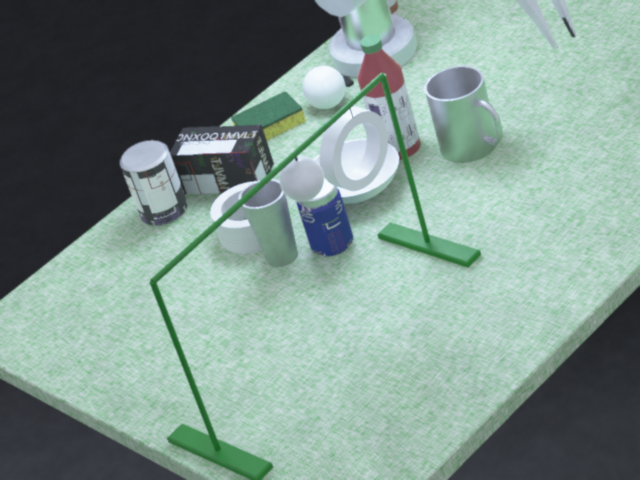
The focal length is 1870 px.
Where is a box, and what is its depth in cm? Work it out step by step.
Pixel: (220, 157)
Edges: (173, 161), (271, 157)
Size in the image = √((271 − 173)² + (161 − 157)²) = 98 px
Real size ≈ 14.8 cm
Depth = focal length × real size ÷ size in the image = 1870 × 14.8 ÷ 98 = 282.4 cm
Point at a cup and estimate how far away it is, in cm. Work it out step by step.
Pixel: (271, 223)
Edges: (254, 234), (290, 217)
Size in the image = √((290 − 254)² + (234 − 217)²) = 40 px
Real size ≈ 5.6 cm
Depth = focal length × real size ÷ size in the image = 1870 × 5.6 ÷ 40 = 261.8 cm
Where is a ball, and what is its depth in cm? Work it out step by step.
Pixel: (324, 87)
Edges: (324, 66), (324, 108)
Size in the image = 108 − 66 = 42 px
Real size ≈ 6.5 cm
Depth = focal length × real size ÷ size in the image = 1870 × 6.5 ÷ 42 = 289.4 cm
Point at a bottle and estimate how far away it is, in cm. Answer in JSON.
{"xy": [398, 90], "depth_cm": 271.2}
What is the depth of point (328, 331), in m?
2.506
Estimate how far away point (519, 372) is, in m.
2.352
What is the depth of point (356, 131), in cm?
286.3
